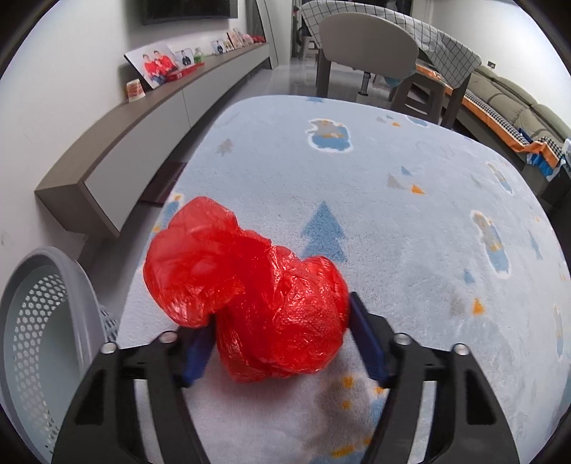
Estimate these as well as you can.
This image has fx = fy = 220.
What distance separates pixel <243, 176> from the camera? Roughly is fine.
about 8 in

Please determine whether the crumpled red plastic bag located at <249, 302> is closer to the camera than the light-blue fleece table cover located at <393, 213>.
yes

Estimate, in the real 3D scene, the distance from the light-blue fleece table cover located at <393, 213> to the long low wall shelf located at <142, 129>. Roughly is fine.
about 26 in

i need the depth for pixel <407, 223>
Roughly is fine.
about 7 in

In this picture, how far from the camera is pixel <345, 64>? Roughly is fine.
about 23 in

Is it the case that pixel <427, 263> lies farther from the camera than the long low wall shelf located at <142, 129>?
no

